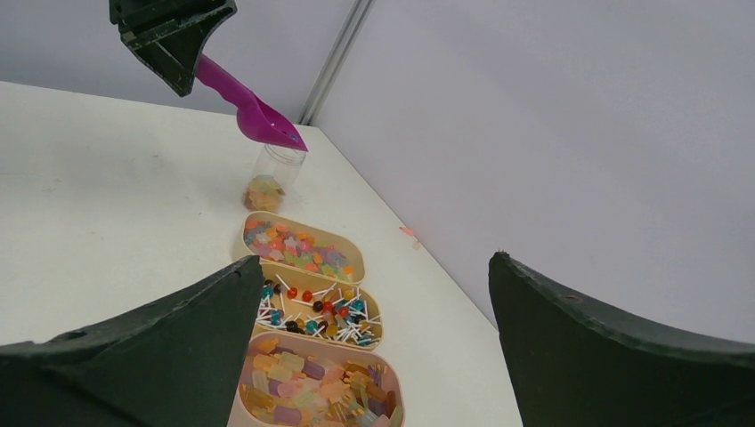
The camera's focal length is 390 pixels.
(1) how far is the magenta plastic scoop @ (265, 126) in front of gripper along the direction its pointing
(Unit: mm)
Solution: Around 298 millimetres
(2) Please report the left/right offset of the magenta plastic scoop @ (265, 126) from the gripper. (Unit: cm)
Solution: Left: 13 centimetres
